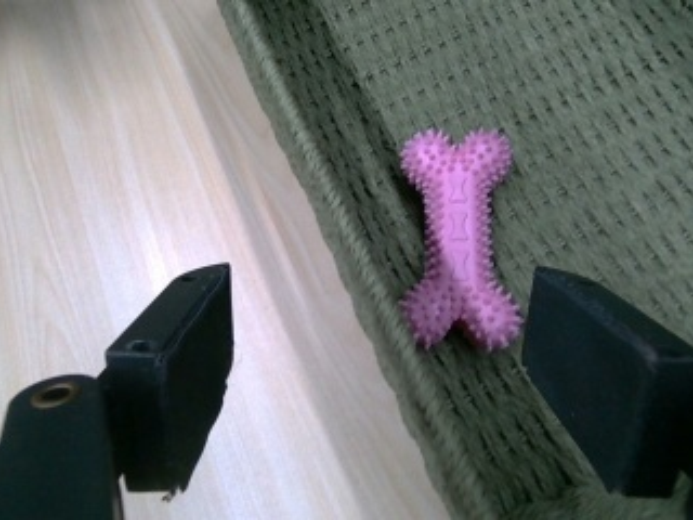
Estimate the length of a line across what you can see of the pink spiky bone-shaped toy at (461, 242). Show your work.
True size ≈ 9.5 cm
Edges: (461, 144), (461, 326)
Size in pixels = 326 − 144 = 182 px
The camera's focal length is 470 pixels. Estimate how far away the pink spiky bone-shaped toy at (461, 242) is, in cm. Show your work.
Distance = focal length × true size ÷ size in pixels = 470 × 9.5 ÷ 182 = 24.5 cm
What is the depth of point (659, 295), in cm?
23.8
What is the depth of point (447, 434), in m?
0.126
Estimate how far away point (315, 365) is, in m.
0.255
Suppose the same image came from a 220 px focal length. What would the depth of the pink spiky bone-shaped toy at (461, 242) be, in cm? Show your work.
Distance = focal length × true size ÷ size in pixels = 220 × 9.5 ÷ 182 = 11.5 cm
